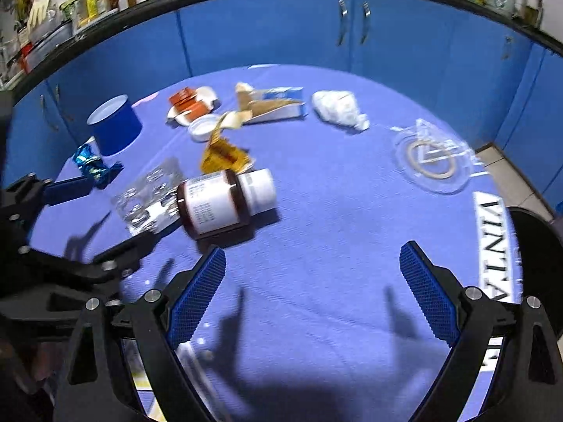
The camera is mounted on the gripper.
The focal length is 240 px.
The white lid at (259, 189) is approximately 0.021 m in width.
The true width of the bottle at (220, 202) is 0.040 m.
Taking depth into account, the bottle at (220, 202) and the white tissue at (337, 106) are 0.164 m apart.
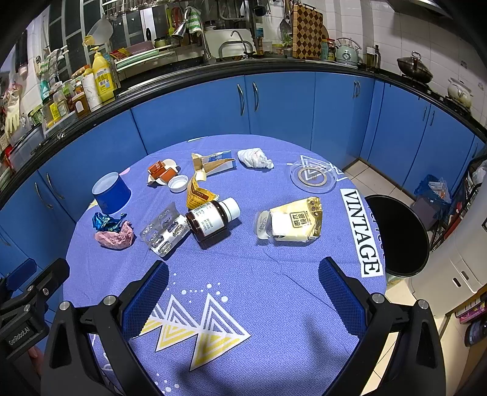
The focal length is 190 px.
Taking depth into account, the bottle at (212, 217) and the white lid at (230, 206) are 0.031 m apart.
